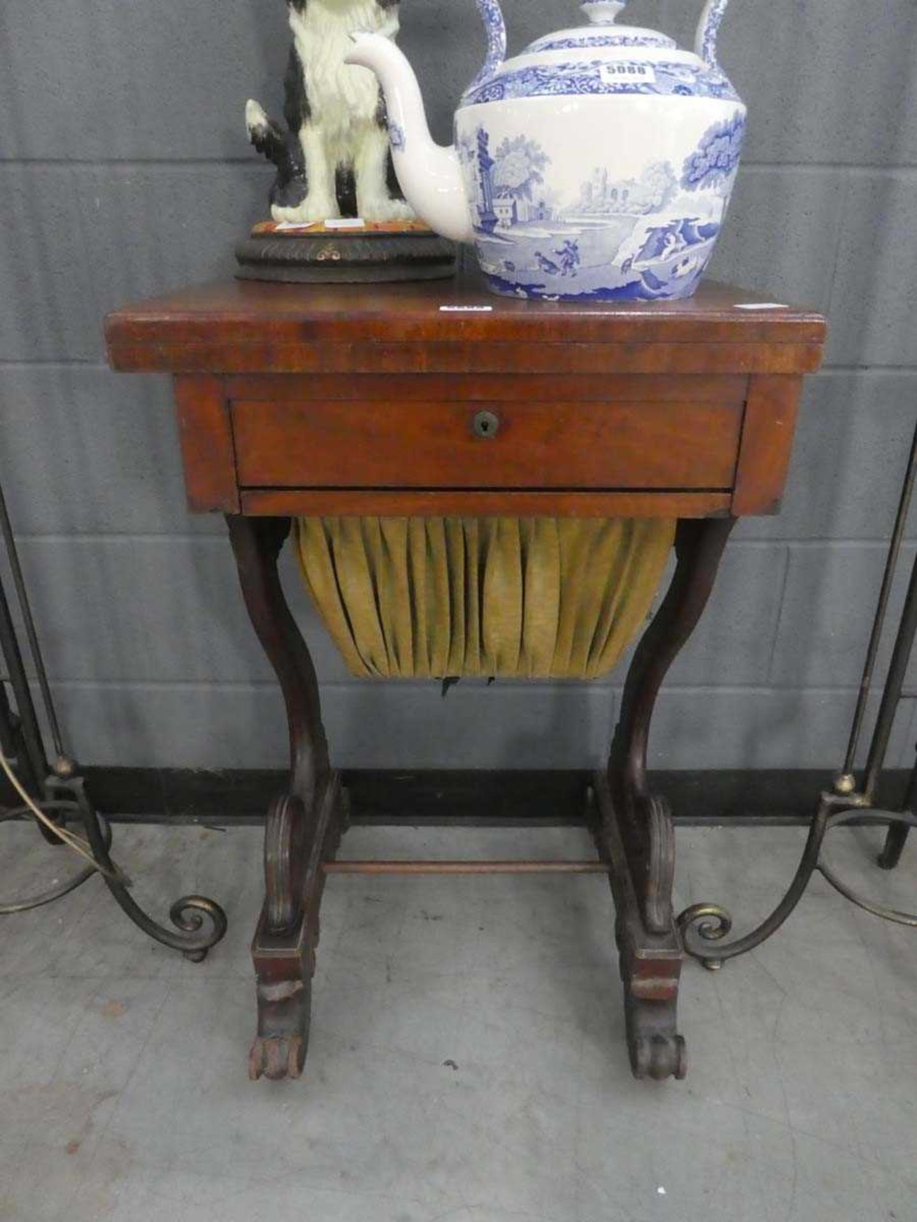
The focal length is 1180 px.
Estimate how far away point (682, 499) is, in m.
0.891
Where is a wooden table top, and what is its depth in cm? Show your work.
Location: (453, 324)
Edges: (106, 329), (824, 334)
Apparent size = sqrt((824 - 106)^2 + (334 - 329)^2) = 718 px
True size: about 51.0 cm
Distance from the camera = focal length * true size / apparent size = 1180 * 51.0 / 718 = 83.8 cm
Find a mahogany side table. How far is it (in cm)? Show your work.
Location: (430, 456)
Edges: (467, 279), (639, 1073)
Apparent size = sqrt((639 - 467)^2 + (1073 - 279)^2) = 812 px
True size: about 60.3 cm
Distance from the camera = focal length * true size / apparent size = 1180 * 60.3 / 812 = 87.6 cm
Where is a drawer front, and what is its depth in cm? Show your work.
Location: (488, 443)
Edges: (235, 443), (737, 443)
Apparent size = 737 - 235 = 502 px
True size: about 37.3 cm
Distance from the camera = focal length * true size / apparent size = 1180 * 37.3 / 502 = 87.7 cm
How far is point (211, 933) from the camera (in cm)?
128.3
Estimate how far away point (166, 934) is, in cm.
125.0
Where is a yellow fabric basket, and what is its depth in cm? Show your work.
Location: (483, 594)
Edges: (311, 594), (656, 590)
Apparent size = sqrt((656 - 311)^2 + (594 - 590)^2) = 345 px
True size: about 31.8 cm
Distance from the camera = focal length * true size / apparent size = 1180 * 31.8 / 345 = 108.8 cm
